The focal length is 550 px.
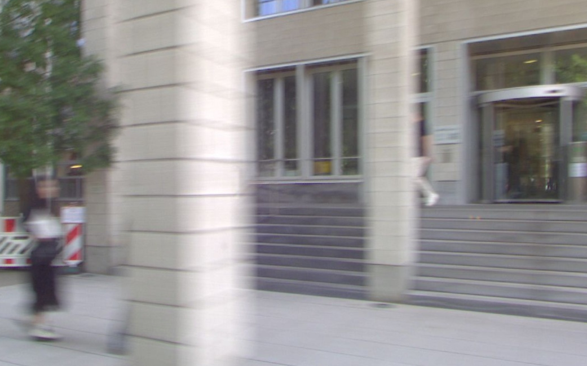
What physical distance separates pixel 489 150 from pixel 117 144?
8.21 metres

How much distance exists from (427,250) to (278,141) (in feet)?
22.4

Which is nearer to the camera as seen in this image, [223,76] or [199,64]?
[199,64]

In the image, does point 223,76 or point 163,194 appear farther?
point 223,76

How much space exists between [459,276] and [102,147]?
6.32 m

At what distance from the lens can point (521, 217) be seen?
9.57 metres

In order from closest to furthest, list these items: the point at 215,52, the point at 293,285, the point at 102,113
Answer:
the point at 215,52 → the point at 293,285 → the point at 102,113

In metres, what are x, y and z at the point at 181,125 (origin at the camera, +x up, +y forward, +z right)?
(0.31, 3.04, -0.62)

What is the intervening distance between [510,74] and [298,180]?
793 centimetres

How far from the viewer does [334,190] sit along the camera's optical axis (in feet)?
46.2

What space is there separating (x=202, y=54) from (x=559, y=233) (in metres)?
7.52

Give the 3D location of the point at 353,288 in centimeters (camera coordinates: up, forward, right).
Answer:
(-150, 844, 87)

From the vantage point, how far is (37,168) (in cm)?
887

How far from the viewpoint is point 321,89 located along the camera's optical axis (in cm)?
2012

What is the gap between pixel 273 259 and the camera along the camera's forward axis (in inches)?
372

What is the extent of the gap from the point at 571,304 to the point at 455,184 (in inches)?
223

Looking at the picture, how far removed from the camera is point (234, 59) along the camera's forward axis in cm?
345

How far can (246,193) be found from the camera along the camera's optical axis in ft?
11.7

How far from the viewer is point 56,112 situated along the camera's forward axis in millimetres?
9399

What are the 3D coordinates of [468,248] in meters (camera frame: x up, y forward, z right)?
(-0.96, 8.93, 2.61)

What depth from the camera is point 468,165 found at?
45.4ft

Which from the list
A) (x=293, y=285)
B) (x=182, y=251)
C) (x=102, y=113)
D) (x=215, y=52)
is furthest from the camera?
(x=102, y=113)

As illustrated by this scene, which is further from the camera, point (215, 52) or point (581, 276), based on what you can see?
point (581, 276)
